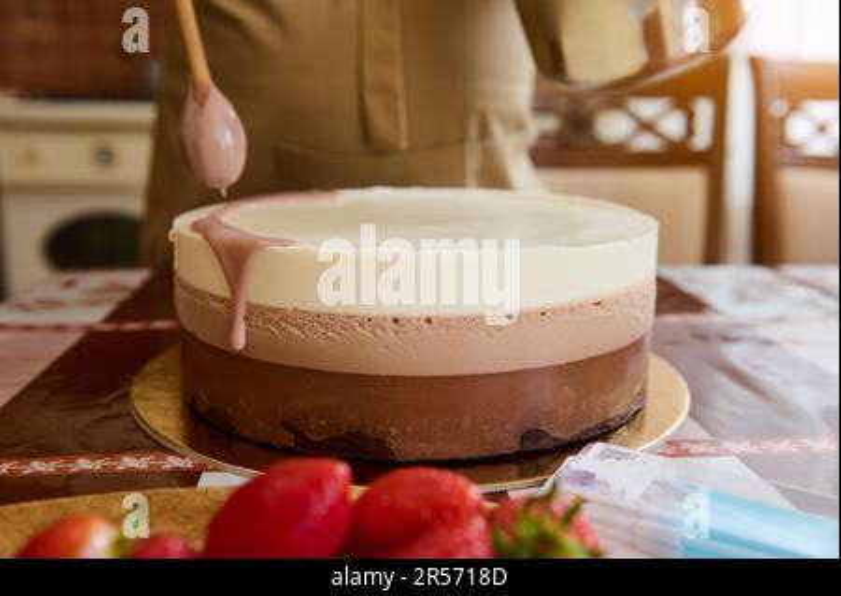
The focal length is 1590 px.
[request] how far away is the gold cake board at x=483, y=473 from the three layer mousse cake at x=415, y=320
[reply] Approximately 6 cm.
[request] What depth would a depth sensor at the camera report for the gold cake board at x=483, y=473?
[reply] Approximately 61 cm.
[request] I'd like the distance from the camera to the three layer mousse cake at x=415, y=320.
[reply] Approximately 60 cm.
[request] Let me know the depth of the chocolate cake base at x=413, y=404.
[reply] Approximately 61 cm.
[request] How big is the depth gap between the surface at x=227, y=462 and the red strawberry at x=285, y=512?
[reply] Approximately 14 cm.
